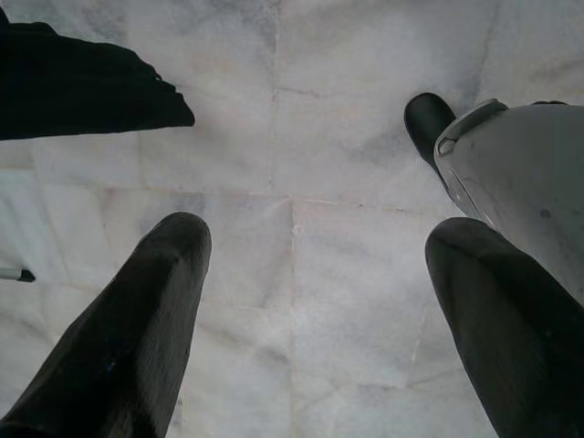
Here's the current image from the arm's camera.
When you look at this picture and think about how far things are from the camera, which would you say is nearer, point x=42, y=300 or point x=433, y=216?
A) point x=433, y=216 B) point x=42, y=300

A) point x=433, y=216

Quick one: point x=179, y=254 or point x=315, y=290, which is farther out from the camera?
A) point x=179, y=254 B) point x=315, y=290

B) point x=315, y=290

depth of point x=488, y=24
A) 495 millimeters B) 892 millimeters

A) 495 millimeters

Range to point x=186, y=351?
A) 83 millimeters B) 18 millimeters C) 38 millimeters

A) 83 millimeters

